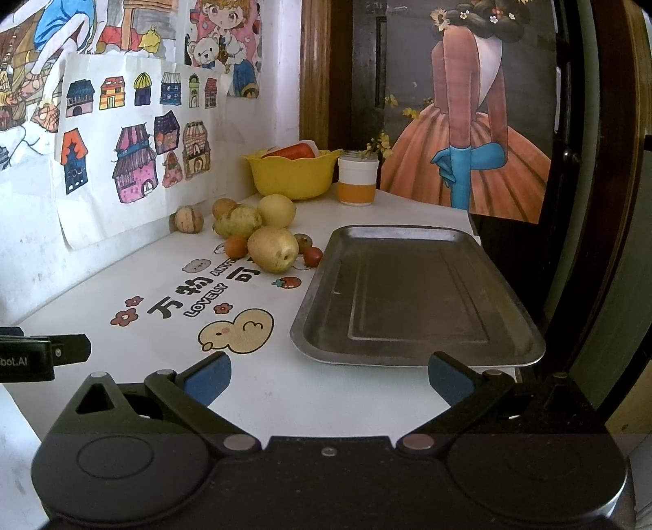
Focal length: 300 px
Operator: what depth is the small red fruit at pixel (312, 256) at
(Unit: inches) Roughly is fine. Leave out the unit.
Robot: 14
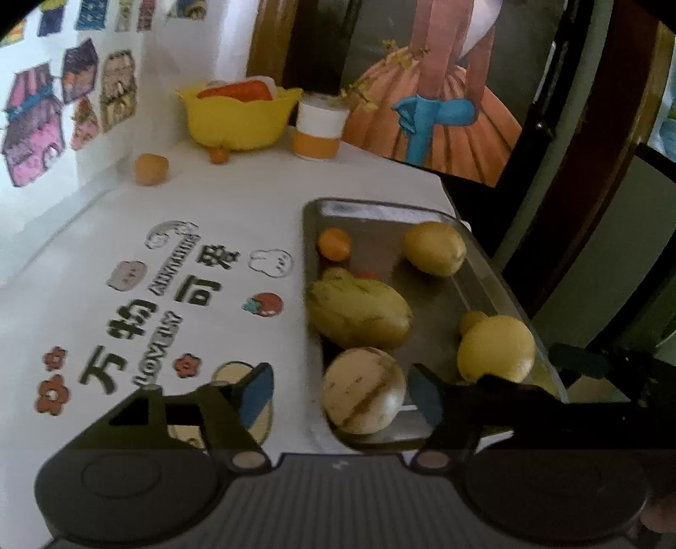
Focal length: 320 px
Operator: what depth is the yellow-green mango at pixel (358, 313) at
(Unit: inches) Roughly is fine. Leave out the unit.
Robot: 7
